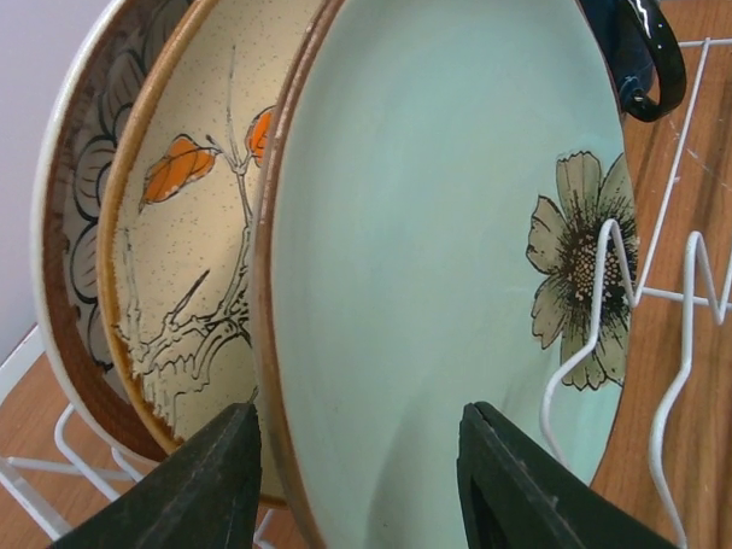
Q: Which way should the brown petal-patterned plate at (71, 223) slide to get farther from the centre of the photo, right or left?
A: left
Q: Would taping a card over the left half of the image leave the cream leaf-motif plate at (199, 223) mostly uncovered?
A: no
